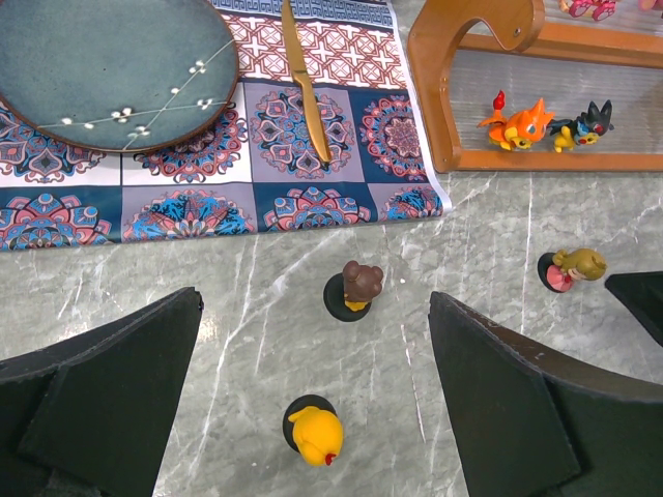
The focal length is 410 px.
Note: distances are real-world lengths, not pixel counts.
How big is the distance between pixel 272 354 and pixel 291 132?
8.79 inches

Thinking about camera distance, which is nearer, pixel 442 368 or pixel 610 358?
pixel 442 368

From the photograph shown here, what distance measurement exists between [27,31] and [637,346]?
0.70 metres

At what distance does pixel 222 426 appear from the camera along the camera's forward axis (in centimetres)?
32.4

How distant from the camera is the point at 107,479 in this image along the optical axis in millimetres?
89

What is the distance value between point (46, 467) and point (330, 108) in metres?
0.42

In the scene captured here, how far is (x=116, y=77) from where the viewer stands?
378 millimetres

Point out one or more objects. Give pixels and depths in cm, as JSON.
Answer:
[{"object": "blue-green plate", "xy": [104, 62], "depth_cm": 37.9}, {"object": "orange spiky creature", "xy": [523, 122], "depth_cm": 40.4}, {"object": "dark spiky creature", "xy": [585, 122], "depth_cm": 43.5}, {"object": "patterned mat", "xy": [311, 197], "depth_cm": 39.5}, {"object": "golden knife", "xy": [306, 83], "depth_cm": 43.7}]

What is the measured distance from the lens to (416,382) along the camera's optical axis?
37.5 cm

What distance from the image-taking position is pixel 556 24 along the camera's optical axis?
33.1 cm

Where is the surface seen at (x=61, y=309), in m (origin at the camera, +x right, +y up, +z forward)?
(-0.214, -0.046, 0.320)

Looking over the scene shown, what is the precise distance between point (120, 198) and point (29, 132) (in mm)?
98

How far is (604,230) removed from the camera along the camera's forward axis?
0.49m

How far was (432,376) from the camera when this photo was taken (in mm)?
381

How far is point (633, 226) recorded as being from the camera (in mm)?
507

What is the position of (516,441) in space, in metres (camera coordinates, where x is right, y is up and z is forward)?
(0.036, -0.037, 0.078)

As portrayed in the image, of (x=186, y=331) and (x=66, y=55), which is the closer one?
(x=186, y=331)

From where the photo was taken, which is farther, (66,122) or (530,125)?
(530,125)
